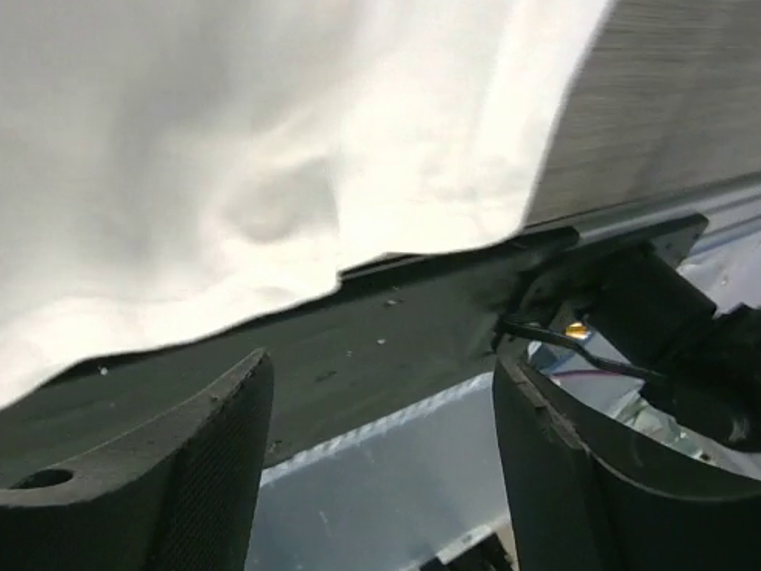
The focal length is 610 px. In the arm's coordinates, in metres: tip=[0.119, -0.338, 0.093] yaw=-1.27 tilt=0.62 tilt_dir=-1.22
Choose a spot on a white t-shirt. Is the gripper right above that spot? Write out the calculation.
White t-shirt: at (174, 119)
Going straight down, the gripper lands at: (242, 199)
Offset right in the picture ≈ -0.013 m
Offset up in the picture ≈ 0.035 m
Picture right, in the arm's axes = (cos(yaw), sin(yaw)) = (cos(-1.27), sin(-1.27)) = (0.296, -0.955)
Picture up, in the arm's axes = (-sin(yaw), cos(yaw)) = (0.955, 0.296)
Move = offset right × picture right + offset up × picture up = -0.013 × (0.296, -0.955) + 0.035 × (0.955, 0.296) = (0.030, 0.023) m
Goal = tip + move = (0.119, -0.338) + (0.030, 0.023) = (0.149, -0.315) m
Length of the move = √(0.030² + 0.023²) = 0.038 m
Lined up (within 0.02 m)? 0.038 ≥ 0.02, so no
